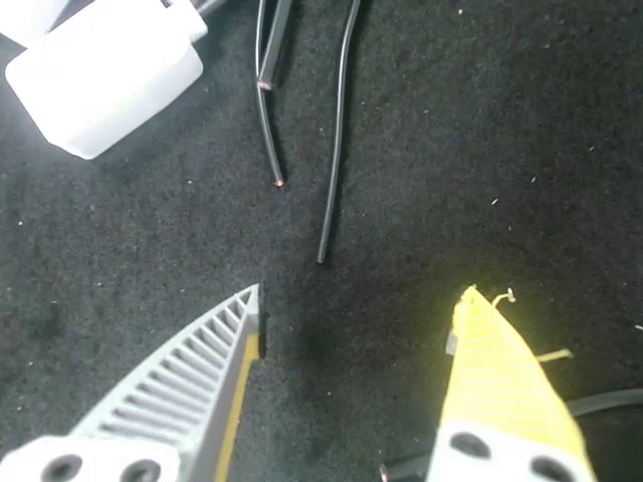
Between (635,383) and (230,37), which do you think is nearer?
(635,383)

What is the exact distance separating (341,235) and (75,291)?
88mm

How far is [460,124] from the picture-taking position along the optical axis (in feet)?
0.473

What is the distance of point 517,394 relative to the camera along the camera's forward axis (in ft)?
0.283

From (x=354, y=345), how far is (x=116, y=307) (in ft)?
0.254

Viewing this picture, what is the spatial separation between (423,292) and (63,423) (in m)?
0.121

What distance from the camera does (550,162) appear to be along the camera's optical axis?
141 millimetres

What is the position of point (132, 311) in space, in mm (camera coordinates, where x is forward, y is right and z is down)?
(148, -57, 25)

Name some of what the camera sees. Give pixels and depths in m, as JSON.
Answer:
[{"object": "white socket housing", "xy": [100, 69], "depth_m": 0.127}]

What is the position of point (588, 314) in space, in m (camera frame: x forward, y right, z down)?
(0.136, 0.082, 0.023)

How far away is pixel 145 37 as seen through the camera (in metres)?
0.129

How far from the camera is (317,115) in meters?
0.148

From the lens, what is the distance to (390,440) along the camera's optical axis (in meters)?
0.137

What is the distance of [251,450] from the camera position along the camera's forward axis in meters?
0.141

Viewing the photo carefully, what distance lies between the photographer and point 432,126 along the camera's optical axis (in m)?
0.145

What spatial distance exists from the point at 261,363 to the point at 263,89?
8.8 cm
